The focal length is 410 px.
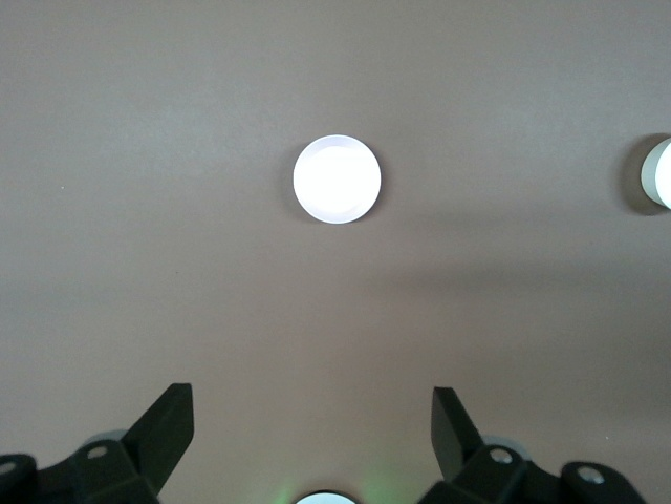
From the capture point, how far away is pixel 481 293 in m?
0.620

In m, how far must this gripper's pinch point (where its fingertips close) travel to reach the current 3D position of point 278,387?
0.514

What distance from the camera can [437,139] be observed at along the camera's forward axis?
0.580 m

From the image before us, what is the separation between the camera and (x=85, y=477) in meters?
0.098

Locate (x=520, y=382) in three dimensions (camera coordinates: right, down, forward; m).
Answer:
(0.290, 0.201, 0.645)

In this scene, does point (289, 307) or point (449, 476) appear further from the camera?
point (289, 307)

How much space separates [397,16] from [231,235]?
0.386 metres

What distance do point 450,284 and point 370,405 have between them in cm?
23.4

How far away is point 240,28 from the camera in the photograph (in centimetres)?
55.3

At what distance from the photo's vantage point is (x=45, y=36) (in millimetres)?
555

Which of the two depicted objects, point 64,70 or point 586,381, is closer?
point 64,70

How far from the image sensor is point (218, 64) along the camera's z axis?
0.561 metres

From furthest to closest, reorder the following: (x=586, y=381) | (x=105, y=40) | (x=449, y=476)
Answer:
(x=586, y=381)
(x=105, y=40)
(x=449, y=476)

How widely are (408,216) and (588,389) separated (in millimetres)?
405

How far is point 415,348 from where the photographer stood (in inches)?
25.03

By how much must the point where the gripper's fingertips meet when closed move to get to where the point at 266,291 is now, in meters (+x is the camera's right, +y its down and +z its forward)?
(-0.099, -0.009, 0.457)

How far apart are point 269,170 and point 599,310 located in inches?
21.45

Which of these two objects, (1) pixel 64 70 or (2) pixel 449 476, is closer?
(2) pixel 449 476

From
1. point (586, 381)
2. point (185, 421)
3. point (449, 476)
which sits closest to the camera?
point (449, 476)

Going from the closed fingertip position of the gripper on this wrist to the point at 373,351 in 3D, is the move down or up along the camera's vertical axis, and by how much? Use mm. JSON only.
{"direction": "down", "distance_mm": 86}

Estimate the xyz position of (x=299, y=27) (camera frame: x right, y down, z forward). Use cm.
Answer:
(-5.4, -31.3, 55.3)

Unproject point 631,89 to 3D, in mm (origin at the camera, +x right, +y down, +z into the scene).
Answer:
(412, -234, 566)

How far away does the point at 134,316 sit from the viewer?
62.9cm

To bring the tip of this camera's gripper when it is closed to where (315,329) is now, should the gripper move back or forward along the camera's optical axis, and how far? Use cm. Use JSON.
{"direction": "forward", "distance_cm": 46.7}

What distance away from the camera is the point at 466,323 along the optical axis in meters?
0.629

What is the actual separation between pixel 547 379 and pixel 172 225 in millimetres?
631

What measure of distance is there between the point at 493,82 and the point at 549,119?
0.097 m
